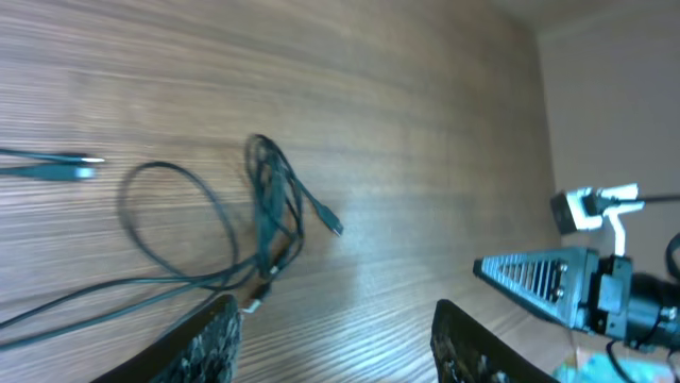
The camera is separated from the spot at (x=120, y=263) by 10.1 in.
The z-distance from the camera to the spot at (x=192, y=49) is 12.1 in.
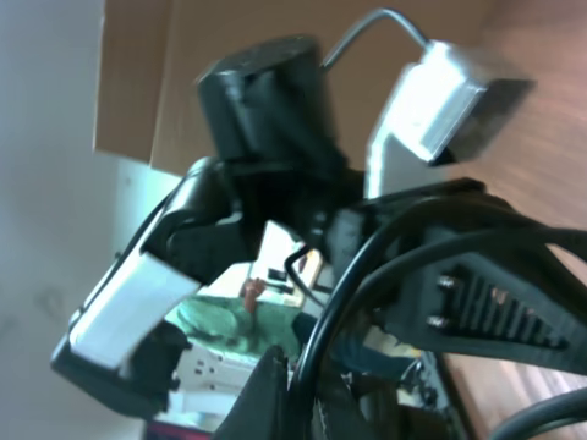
The camera is separated from the spot at (x=1, y=89) by 84.2 in.
The z-distance from the camera to the spot at (x=98, y=267) is 102.1 in.
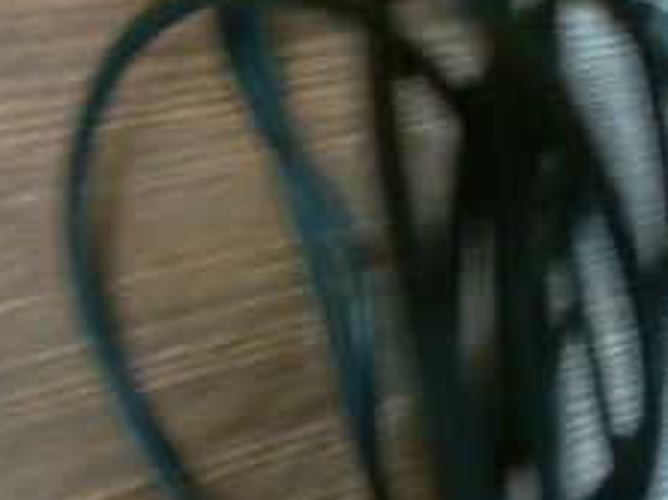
The camera is separated from the spot at (x=612, y=474) by 7.5 in.
The z-distance from the camera to the spot at (x=531, y=375) is 6.9 in.
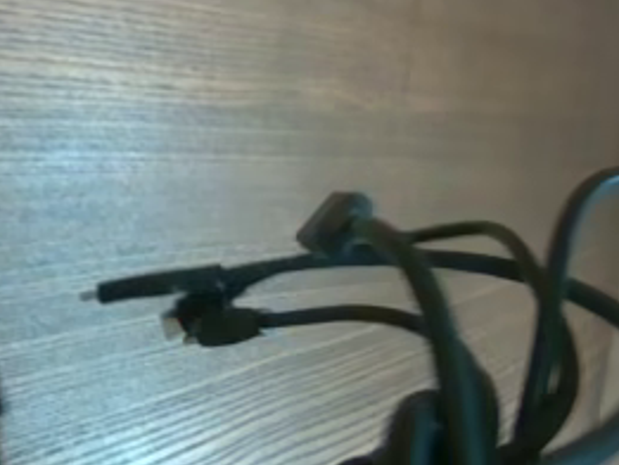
The camera is separated from the spot at (x=205, y=247) by 12.7 in.
The z-distance from the camera to the spot at (x=366, y=186) is 16.6 in.
